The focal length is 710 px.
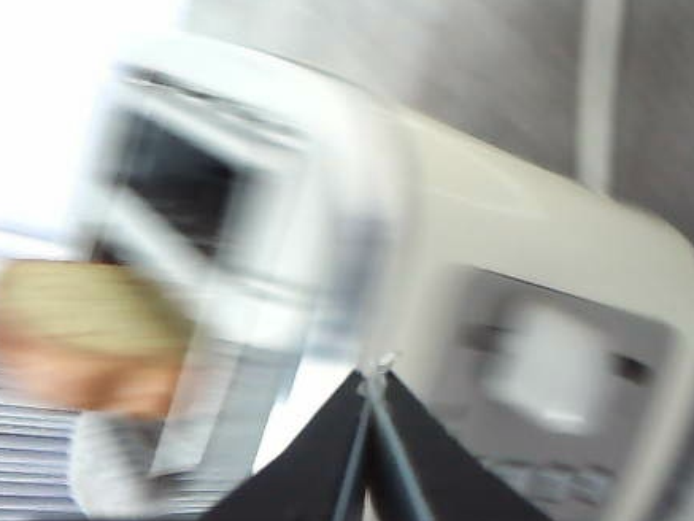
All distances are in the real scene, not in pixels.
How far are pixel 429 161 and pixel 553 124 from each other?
21.4cm

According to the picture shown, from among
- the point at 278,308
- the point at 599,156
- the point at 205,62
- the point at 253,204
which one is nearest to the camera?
the point at 278,308

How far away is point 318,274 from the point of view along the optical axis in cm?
18.3

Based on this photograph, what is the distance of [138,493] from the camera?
23.8cm

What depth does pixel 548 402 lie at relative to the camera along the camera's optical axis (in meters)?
0.174

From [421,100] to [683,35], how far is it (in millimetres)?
177

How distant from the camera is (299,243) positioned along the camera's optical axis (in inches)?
7.53

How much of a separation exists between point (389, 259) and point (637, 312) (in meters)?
0.092

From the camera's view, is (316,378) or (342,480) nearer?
(342,480)

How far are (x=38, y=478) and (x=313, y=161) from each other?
2.644 ft

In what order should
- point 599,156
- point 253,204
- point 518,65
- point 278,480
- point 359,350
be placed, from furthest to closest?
point 518,65
point 599,156
point 253,204
point 359,350
point 278,480

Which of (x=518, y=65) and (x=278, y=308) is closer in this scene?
(x=278, y=308)

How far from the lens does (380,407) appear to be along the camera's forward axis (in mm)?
112

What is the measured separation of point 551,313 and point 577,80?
0.216 m

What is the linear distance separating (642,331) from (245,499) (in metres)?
0.167

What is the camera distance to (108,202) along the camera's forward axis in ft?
1.064

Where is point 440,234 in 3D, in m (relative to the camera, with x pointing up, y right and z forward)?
(0.006, 0.023, 0.172)

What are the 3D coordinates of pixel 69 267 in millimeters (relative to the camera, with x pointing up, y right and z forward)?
(-3, -114, 303)

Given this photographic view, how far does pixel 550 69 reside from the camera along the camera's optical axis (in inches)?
14.70

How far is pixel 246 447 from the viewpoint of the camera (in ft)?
0.633

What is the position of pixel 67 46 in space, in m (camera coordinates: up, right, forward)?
(0.234, -0.304, 0.798)

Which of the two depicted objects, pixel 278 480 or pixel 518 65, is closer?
pixel 278 480

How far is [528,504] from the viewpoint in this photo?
0.283 ft
